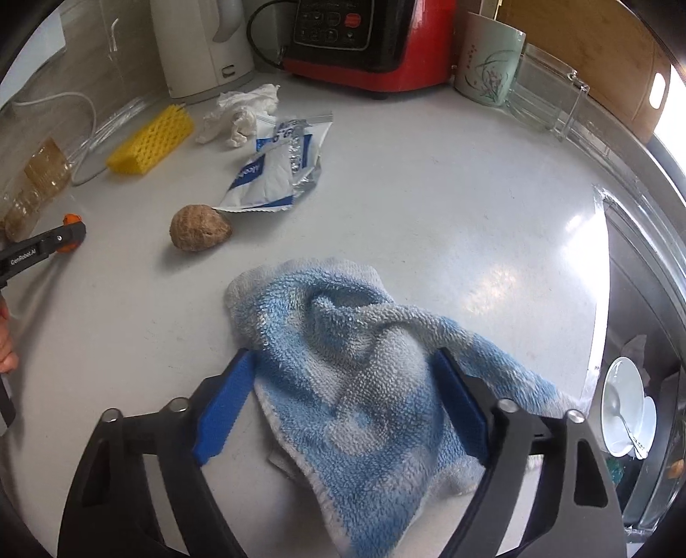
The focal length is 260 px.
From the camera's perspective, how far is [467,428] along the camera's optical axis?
7.3 cm

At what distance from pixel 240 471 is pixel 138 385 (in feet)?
0.25

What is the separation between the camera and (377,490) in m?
0.08

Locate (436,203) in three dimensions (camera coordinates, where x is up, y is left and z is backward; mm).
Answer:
(56, -66, -171)

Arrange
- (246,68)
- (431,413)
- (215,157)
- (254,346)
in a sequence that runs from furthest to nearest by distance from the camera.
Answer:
(246,68), (215,157), (254,346), (431,413)

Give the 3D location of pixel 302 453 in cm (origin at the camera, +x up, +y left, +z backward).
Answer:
(-7.2, 1.7, -9.4)

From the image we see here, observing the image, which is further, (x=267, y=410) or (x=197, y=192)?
(x=197, y=192)

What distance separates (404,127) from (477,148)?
76 mm

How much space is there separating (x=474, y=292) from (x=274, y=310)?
110 millimetres

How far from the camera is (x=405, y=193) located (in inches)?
6.87

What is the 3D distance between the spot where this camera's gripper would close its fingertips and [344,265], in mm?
47

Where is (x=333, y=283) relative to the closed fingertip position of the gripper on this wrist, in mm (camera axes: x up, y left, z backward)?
(36, 5, 7)

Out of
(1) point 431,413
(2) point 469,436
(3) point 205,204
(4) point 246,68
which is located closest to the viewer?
(2) point 469,436

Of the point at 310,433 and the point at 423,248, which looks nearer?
the point at 310,433

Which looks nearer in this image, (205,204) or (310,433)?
(310,433)

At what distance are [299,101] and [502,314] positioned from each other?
11.47 inches

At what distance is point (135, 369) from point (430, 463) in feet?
0.54

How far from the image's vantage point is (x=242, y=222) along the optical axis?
0.531 feet

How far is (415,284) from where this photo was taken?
0.14 m

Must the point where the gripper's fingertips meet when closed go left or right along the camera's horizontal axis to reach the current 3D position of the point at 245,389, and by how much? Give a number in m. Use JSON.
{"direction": "left", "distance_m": 0.041}

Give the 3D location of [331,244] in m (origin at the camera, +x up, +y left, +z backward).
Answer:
(0.022, 0.006, -0.153)

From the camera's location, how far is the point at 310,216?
0.537 feet

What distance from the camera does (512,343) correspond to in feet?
0.41

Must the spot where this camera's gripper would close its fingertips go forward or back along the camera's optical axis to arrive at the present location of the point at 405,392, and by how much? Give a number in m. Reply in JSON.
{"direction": "back", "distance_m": 0.032}

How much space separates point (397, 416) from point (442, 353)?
0.03m

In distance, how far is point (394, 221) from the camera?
0.532ft

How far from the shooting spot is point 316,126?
16.8 cm
